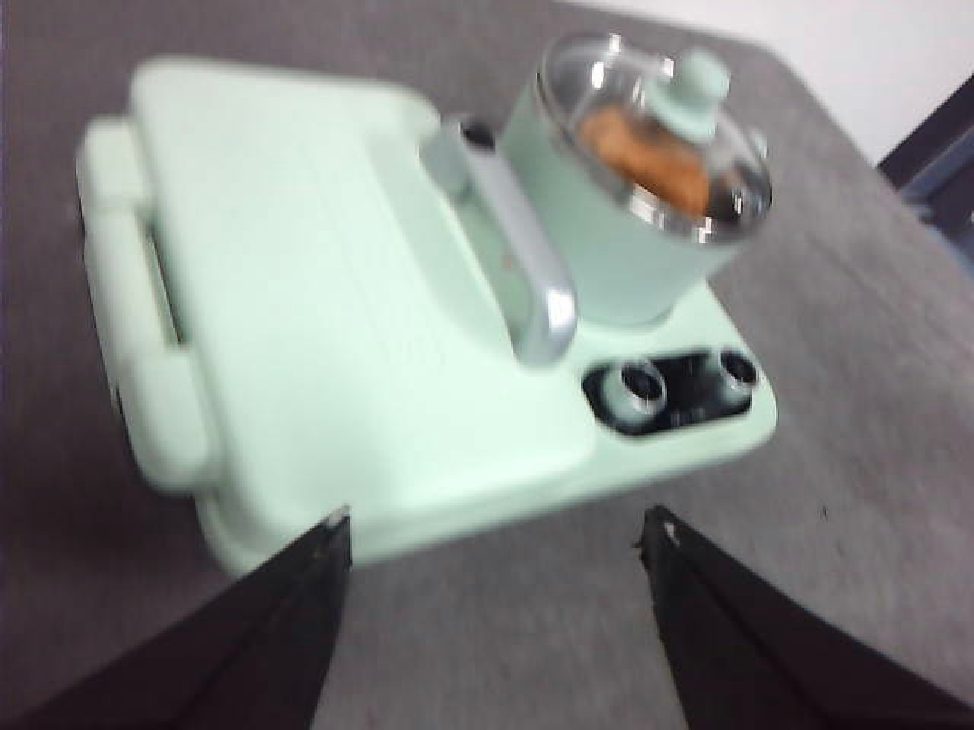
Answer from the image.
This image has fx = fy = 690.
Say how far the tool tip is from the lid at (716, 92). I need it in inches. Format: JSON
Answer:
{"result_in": 12.6}
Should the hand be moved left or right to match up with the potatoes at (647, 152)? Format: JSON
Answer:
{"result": "right"}
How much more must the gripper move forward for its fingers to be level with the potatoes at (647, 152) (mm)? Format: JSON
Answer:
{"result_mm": 299}
